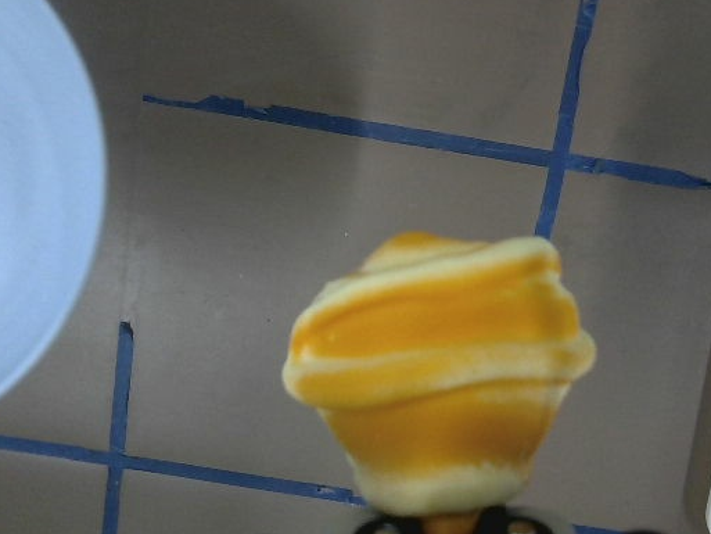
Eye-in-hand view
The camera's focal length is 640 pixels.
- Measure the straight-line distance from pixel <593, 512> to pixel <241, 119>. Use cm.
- 34.1 centimetres
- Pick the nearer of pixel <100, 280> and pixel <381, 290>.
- pixel <381, 290>
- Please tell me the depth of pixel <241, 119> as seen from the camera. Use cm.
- 38.4 centimetres
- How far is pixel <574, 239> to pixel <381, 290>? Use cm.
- 29.9 centimetres
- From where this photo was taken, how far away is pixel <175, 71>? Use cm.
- 38.0 centimetres
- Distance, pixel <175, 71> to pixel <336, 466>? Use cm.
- 26.9 centimetres
